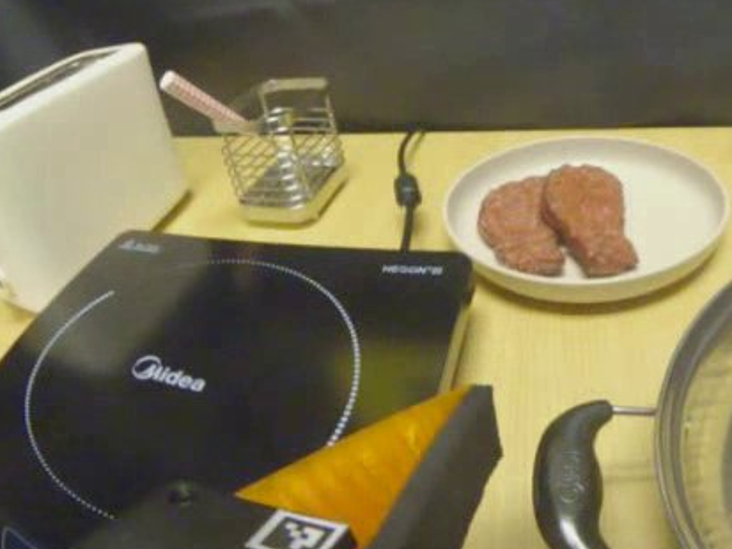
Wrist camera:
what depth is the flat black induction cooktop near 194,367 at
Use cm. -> 30.1 centimetres
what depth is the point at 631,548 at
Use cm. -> 20.8 centimetres
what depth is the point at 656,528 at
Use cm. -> 21.1 centimetres
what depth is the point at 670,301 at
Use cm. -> 32.3 centimetres
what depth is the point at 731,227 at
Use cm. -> 36.0 centimetres
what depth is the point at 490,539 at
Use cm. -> 23.8 centimetres
